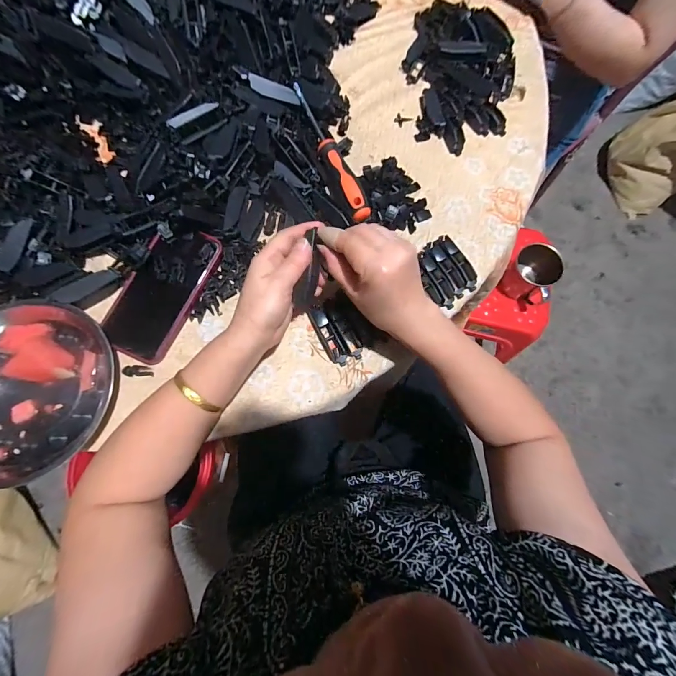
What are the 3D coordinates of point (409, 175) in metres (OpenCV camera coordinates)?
(0.095, -0.217, 0.438)

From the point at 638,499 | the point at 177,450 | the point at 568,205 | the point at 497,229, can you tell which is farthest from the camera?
the point at 568,205

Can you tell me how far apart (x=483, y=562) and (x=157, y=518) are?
279 mm

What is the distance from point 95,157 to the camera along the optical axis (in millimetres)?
424

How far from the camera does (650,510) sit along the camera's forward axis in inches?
41.84

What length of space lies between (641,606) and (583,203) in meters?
1.365

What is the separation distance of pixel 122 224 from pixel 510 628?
0.488 metres

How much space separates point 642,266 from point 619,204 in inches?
9.10

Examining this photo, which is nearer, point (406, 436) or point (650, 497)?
point (406, 436)

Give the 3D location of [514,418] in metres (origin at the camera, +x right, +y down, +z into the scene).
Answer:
(0.177, 0.082, 0.331)

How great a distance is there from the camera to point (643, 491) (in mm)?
1065

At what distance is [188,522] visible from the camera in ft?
3.259

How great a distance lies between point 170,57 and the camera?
1.310 feet

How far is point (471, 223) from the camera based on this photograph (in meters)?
0.422

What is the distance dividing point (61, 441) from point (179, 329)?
0.165 meters

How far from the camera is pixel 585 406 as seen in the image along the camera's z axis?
44.33 inches

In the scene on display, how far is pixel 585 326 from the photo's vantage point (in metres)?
1.132

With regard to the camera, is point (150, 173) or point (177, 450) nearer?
point (177, 450)

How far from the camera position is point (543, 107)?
467 millimetres

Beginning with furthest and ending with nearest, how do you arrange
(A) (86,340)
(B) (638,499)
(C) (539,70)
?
(B) (638,499), (C) (539,70), (A) (86,340)

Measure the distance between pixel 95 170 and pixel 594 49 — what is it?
31.65 inches

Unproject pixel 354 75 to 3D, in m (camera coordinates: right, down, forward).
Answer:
(0.023, -0.383, 0.477)
